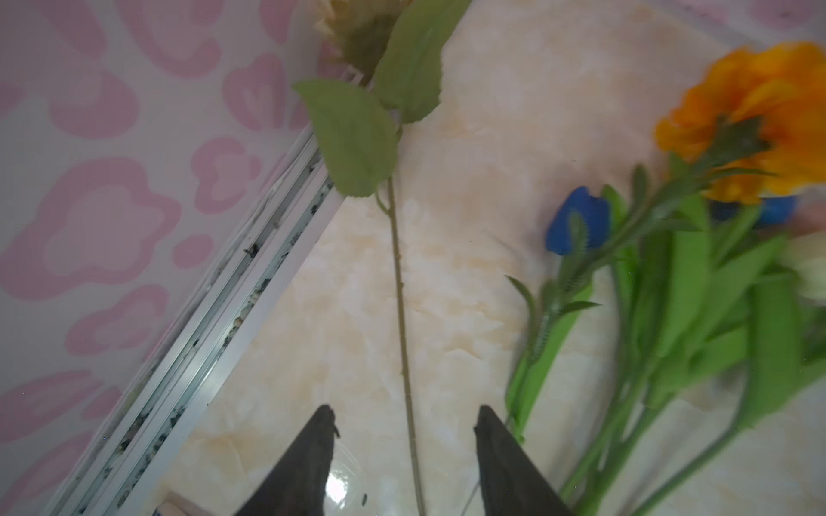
Input: Distance the end effector must still advance to come level with the long green leaf at (x=354, y=126)? Give it in mm.
Output: 152
Input: How far should the end effector advance along its axis to be level with the bright blue single-stem rose at (x=592, y=207)? Give it in mm.
Output: 111
Input: From the fingertips, how far forward (along the gripper axis) is the orange marigold at (x=741, y=84)? Give it in mm.
Output: 91
Input: How far across, left or right, is the bright blue single-stem rose at (x=592, y=207) from the jaws? Give it in mm.
Output: right by 121
Input: How far across, left or right, is the orange marigold at (x=741, y=84) from the jaws? Give it in mm.
Output: right by 161
Input: From the jaws, how far left or right is the long green leaf at (x=354, y=126)? Give it in mm.
Output: left by 30
